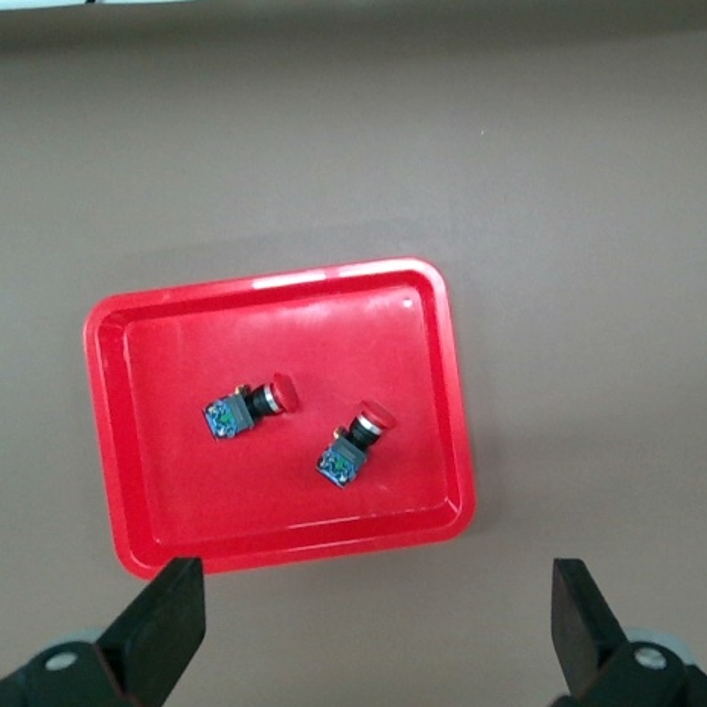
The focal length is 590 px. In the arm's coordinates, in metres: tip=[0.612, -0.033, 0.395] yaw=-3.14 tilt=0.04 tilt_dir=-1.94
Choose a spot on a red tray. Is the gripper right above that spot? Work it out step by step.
Red tray: pixel (360, 332)
Spot straight below the gripper: (401, 392)
Offset right in the image: about -0.039 m
Offset up in the image: about 0.058 m
Image right, in the arm's axes = (cos(yaw), sin(yaw)) = (cos(-3.14), sin(-3.14)) = (-1.000, -0.002)
Image up, in the arm's axes = (-sin(yaw), cos(yaw)) = (0.002, -1.000)
Move = offset right * image right + offset up * image up = -0.039 * (-1.000, -0.002) + 0.058 * (0.002, -1.000) = (0.039, -0.058) m
Target = tip + move = (0.612, -0.033) + (0.039, -0.058) = (0.651, -0.091) m
Distance to move = sqrt(0.039^2 + (-0.058)^2) = 0.070 m
Lined up (within 0.02 m)? 0.070 >= 0.02, so no
